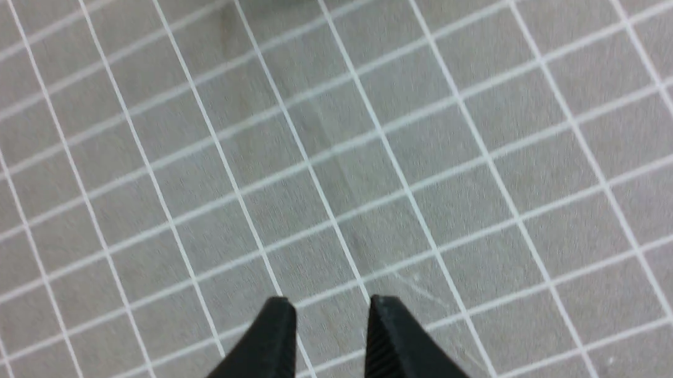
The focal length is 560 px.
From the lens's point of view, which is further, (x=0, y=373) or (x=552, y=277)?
(x=0, y=373)

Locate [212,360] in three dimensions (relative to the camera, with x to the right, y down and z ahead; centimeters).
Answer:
(-7.7, 10.6, 34.1)

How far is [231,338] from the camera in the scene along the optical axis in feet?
1.112

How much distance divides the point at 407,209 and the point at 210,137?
0.426 feet

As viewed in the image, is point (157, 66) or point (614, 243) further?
point (157, 66)

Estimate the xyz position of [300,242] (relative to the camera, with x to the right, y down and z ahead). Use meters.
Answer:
(-0.021, 0.032, 0.333)

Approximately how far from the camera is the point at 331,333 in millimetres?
327

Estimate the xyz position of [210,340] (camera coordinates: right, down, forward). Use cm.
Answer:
(-7.8, 9.4, 34.1)

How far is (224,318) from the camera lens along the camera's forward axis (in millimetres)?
340

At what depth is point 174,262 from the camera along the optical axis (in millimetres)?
348

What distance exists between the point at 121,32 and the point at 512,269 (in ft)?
0.927

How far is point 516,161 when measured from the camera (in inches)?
12.30

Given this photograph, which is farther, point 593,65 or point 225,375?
point 593,65

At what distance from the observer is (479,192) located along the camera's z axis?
315 mm

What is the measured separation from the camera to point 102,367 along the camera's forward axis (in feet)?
1.162

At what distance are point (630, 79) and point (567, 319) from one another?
5.22 inches

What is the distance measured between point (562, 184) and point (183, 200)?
0.732 feet

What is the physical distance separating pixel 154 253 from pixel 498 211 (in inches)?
8.31

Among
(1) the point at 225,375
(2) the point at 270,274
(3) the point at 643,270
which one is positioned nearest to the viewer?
(1) the point at 225,375

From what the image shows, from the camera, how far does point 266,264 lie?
1.104 ft

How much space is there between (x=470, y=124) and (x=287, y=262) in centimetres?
13.3

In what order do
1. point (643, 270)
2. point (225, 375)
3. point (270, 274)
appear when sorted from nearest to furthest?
point (225, 375) → point (643, 270) → point (270, 274)

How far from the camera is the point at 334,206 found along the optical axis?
1.083 feet
